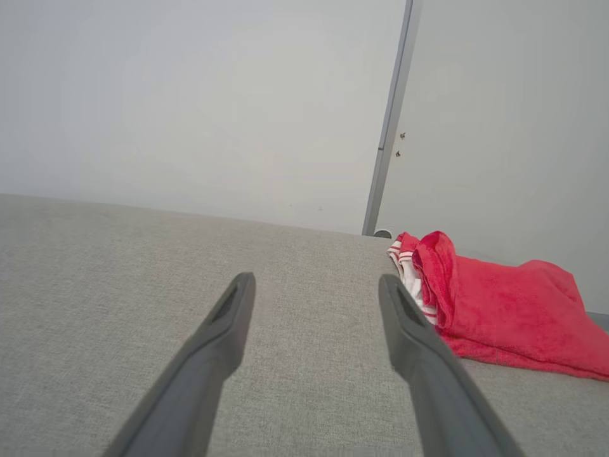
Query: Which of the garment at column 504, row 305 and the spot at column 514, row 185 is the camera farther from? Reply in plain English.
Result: Between the garment at column 504, row 305 and the spot at column 514, row 185, the more distant from the lens is the spot at column 514, row 185.
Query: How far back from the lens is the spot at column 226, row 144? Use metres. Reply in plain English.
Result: As far as I can tell, the spot at column 226, row 144 is 0.568 m from the camera.
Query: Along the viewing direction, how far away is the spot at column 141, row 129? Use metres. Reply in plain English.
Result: The camera sees the spot at column 141, row 129 at a depth of 0.560 m.
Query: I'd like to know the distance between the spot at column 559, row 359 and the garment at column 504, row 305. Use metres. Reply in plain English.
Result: distance from the spot at column 559, row 359 to the garment at column 504, row 305 is roughly 0.063 m
